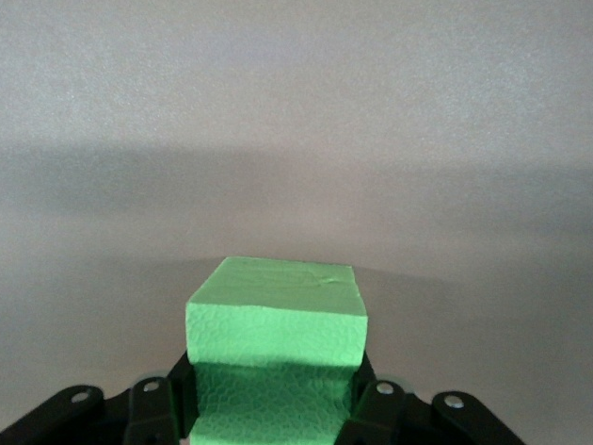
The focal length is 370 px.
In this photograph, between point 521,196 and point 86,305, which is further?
point 86,305

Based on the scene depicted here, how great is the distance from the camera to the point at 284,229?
6.77 inches

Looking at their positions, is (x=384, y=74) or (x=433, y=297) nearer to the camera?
(x=384, y=74)

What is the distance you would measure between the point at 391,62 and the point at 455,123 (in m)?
0.038

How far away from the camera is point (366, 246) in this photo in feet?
0.562

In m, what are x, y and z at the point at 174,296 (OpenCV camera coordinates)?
(-0.061, 0.037, 0.183)

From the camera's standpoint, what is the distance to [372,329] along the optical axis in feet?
0.593

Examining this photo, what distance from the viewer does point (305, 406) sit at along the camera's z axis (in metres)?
0.128

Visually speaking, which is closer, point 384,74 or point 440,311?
point 384,74

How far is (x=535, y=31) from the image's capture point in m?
0.146

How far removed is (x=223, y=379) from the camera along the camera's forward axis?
12.7cm

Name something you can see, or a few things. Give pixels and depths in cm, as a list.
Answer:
- green block [277,346]: 12.4 cm

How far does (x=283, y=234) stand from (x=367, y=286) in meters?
0.048

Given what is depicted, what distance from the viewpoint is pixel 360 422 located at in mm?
90

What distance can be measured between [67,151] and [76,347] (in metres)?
0.103

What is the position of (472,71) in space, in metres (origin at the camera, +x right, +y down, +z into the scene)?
(0.074, -0.063, 0.151)

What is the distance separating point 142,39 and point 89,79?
3.0 cm

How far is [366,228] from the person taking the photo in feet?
0.555
